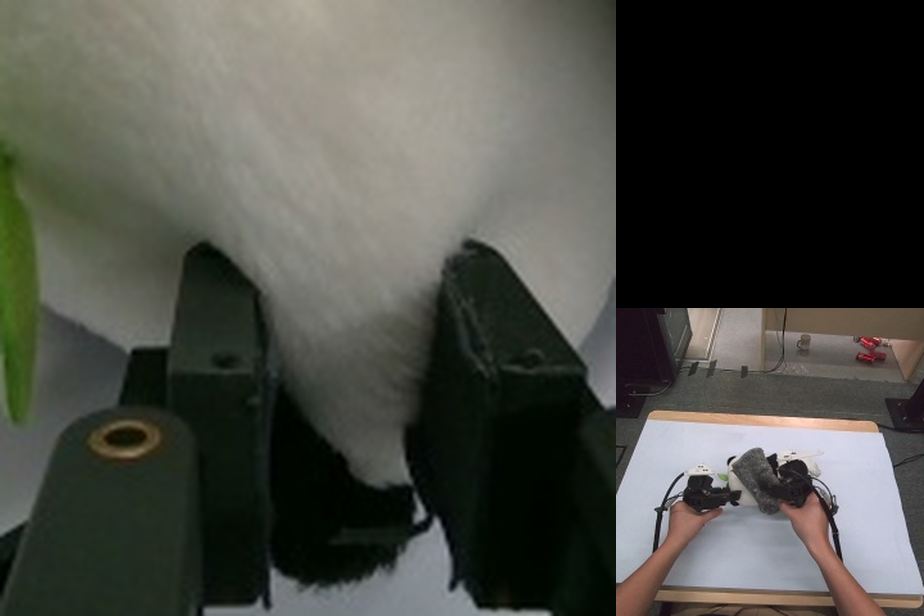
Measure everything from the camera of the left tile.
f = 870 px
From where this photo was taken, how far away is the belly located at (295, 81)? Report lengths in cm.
8.3 cm.

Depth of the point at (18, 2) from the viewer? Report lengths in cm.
Close to 8.4 cm.

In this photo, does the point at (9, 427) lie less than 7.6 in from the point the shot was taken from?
Yes.

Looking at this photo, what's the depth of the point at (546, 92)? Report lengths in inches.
It's about 3.8 in away.

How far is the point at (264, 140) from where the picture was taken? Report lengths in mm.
Its depth is about 85 mm.

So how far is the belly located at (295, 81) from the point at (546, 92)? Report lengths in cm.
Roughly 3.0 cm.

